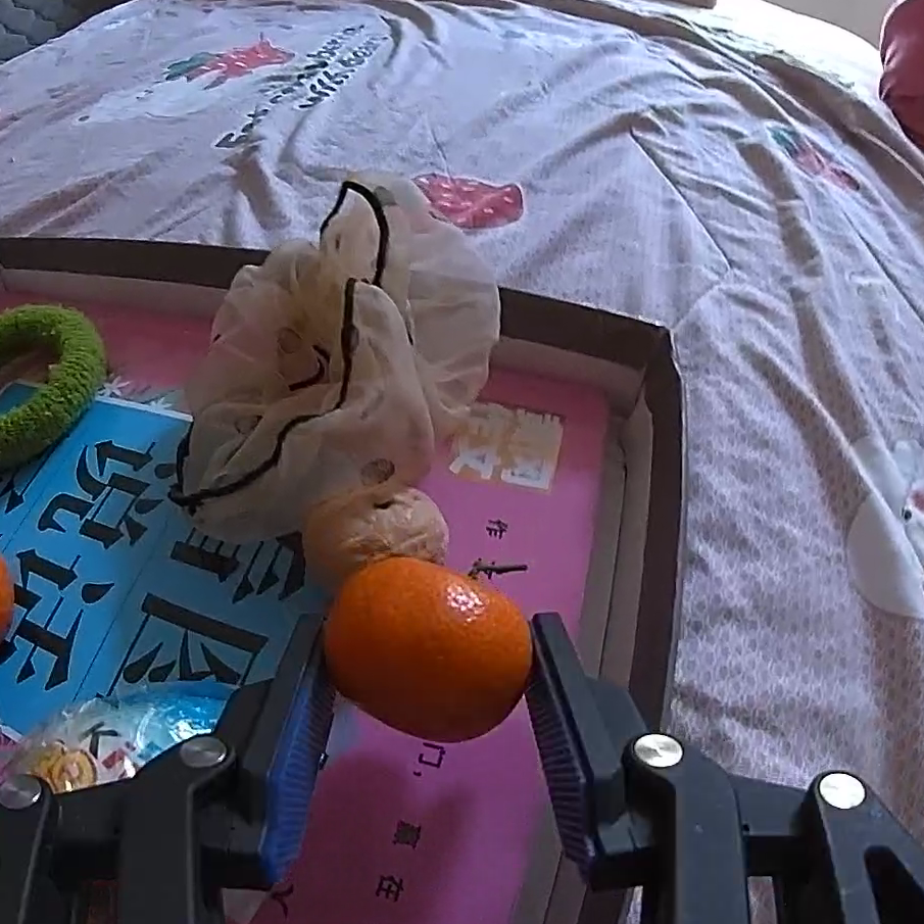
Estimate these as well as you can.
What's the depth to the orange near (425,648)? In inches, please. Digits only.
4
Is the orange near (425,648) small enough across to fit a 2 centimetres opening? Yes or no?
no
